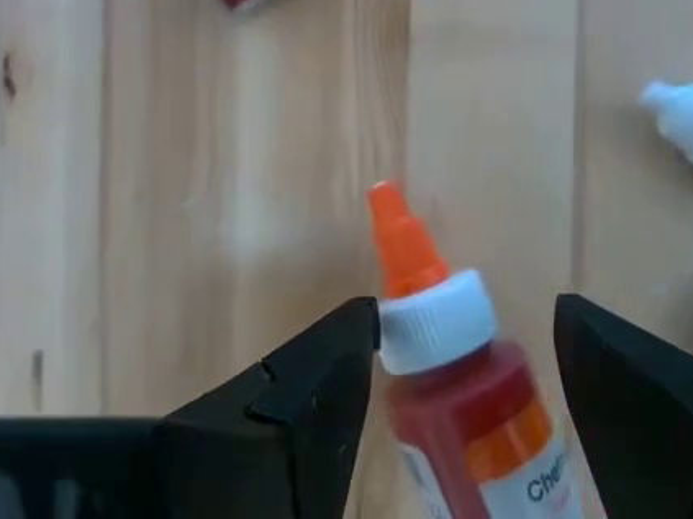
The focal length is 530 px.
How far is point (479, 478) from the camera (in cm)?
10.8
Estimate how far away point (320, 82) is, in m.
0.134
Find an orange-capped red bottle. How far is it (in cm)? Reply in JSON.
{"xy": [449, 372], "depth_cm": 11.2}
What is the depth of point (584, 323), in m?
0.089
